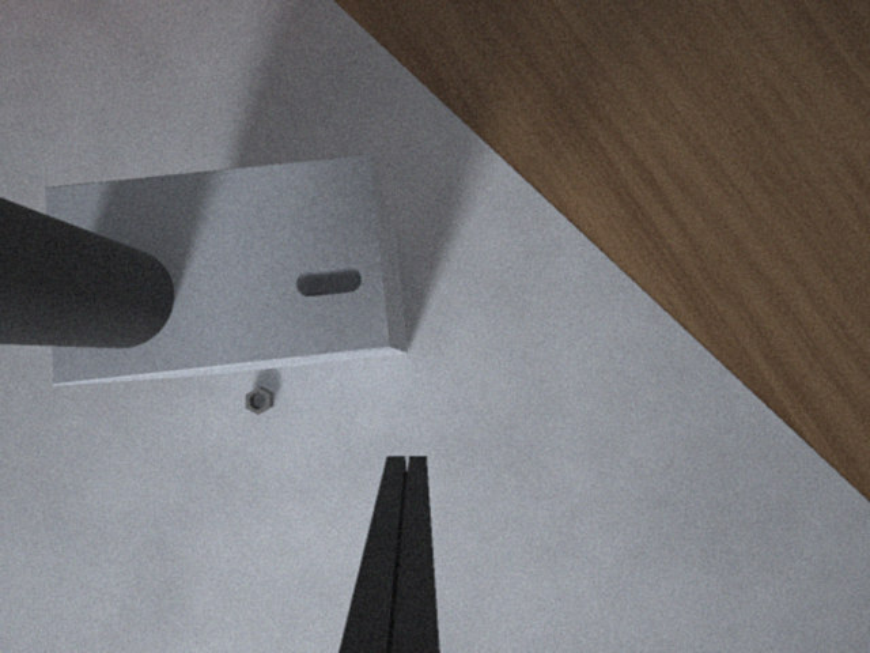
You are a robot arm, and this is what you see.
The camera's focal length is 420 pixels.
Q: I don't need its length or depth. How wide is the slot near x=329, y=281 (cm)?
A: 0.6
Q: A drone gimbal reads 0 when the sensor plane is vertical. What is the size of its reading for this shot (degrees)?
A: 85
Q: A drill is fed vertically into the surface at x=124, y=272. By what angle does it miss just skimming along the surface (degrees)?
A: 0
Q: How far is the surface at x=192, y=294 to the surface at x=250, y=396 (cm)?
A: 7.8
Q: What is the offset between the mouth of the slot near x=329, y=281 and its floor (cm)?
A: 0.9
